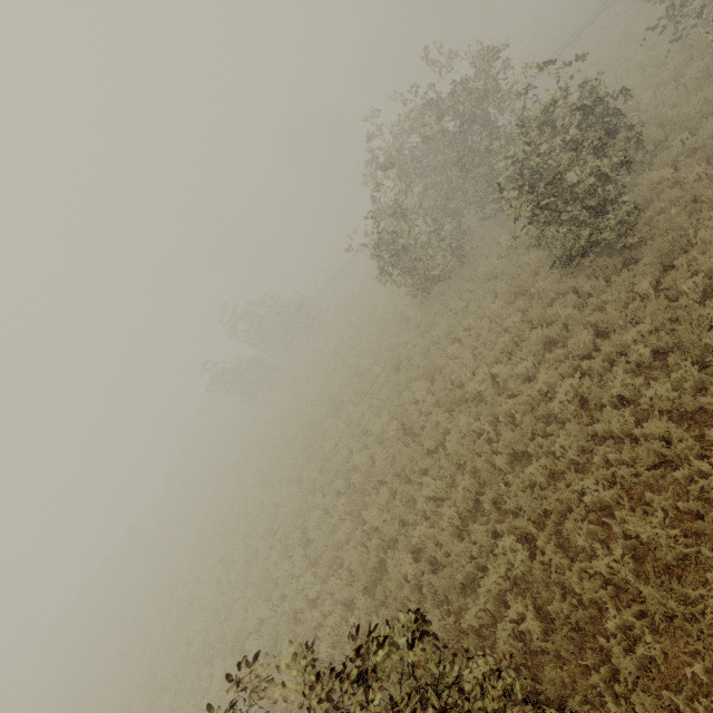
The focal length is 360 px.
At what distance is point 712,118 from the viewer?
10195 mm

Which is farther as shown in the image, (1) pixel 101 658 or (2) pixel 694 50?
(1) pixel 101 658

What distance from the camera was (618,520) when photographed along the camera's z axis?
6156 mm

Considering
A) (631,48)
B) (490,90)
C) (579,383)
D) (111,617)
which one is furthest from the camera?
(111,617)

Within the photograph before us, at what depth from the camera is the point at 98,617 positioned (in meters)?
26.1

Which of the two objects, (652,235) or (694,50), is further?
(694,50)

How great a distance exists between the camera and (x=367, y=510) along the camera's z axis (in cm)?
1138

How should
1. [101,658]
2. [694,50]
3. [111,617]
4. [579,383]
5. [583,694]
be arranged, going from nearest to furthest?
[583,694] < [579,383] < [694,50] < [101,658] < [111,617]

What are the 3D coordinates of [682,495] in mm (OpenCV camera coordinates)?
(5342, 2274, 5844)

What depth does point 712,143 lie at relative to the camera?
9.55 m

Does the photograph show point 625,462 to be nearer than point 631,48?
Yes

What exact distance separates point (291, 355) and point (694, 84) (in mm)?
27930

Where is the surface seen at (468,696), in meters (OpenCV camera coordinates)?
(1.22, 3.71, 3.89)

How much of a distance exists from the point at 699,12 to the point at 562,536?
676 inches

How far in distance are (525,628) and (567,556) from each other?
4.82 ft

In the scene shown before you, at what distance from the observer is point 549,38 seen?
3441cm

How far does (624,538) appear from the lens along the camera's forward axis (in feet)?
19.9
